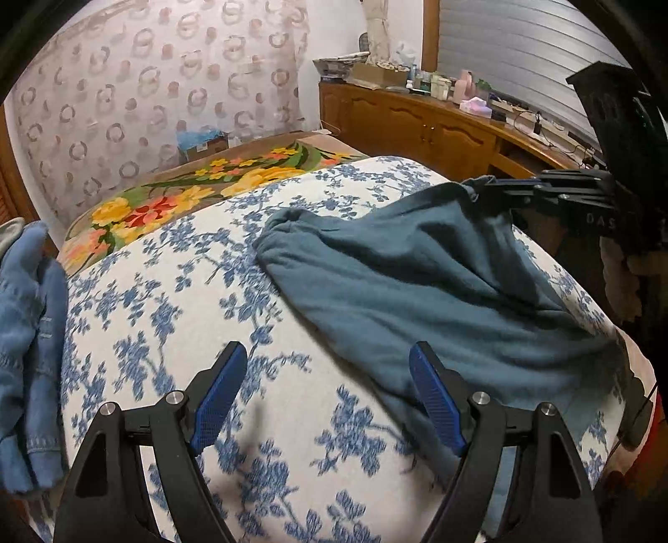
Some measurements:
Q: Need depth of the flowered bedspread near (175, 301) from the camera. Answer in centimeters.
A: 18.6
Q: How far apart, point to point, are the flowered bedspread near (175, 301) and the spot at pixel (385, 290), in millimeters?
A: 166
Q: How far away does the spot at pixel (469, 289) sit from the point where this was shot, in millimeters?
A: 171
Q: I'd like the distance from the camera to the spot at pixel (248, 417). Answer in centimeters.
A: 13.1
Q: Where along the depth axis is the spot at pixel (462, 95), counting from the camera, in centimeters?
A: 103.2
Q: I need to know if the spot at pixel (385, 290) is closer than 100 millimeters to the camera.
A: no
